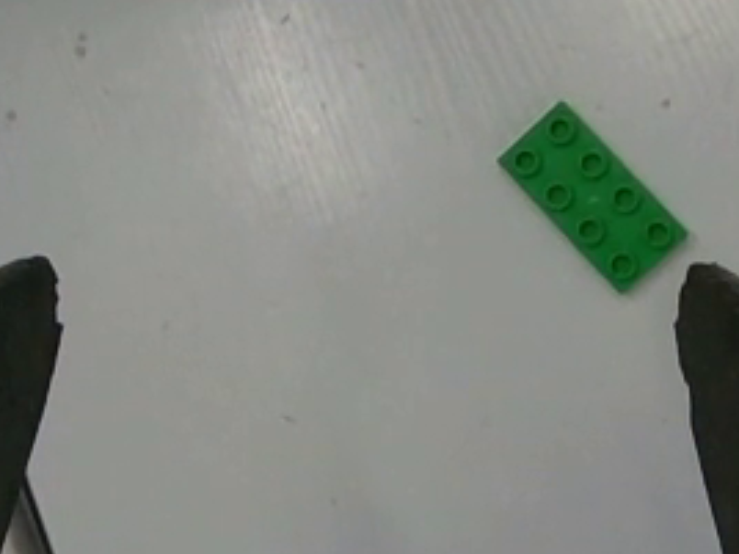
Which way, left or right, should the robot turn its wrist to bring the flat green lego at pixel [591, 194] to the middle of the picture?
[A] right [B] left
A
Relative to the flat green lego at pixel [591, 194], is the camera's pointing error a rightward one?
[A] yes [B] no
B
